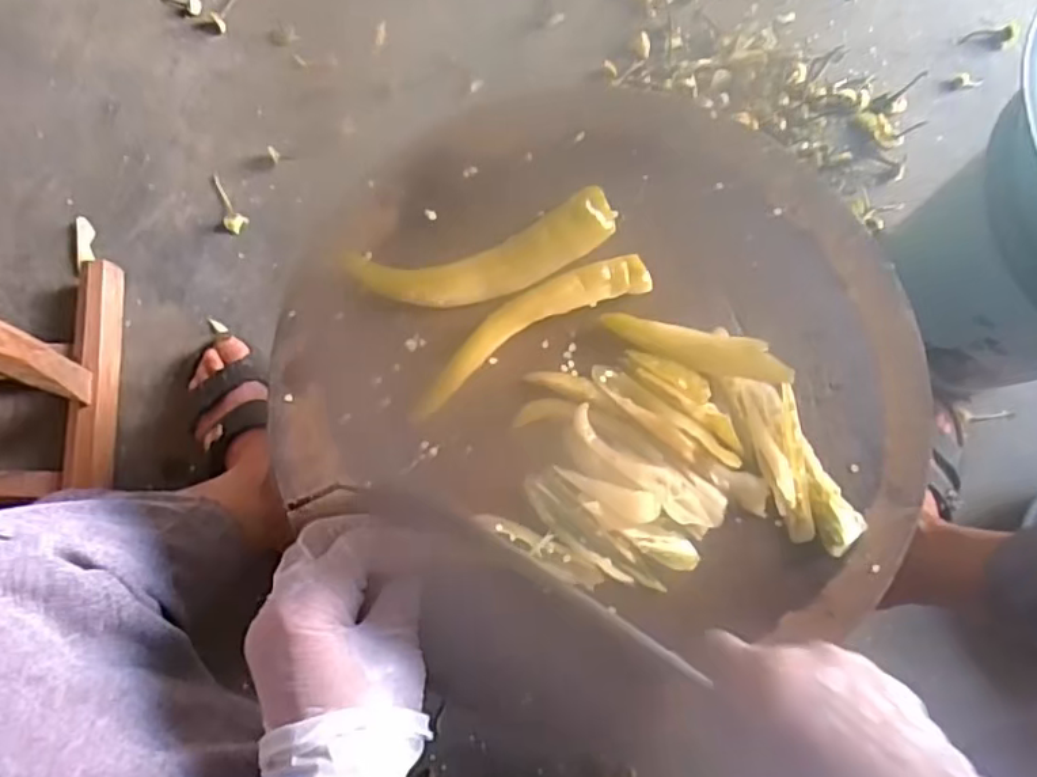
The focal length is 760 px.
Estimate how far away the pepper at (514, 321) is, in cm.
40.2
